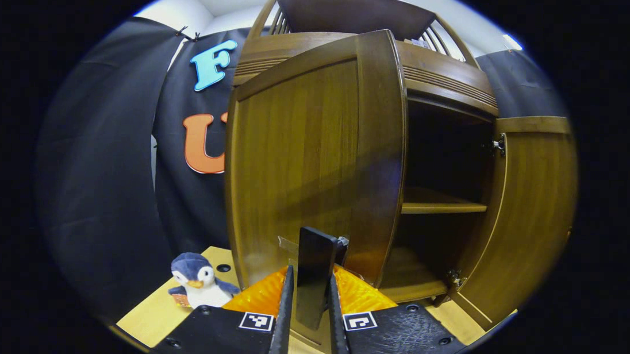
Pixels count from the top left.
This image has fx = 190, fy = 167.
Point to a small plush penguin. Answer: (198,272)
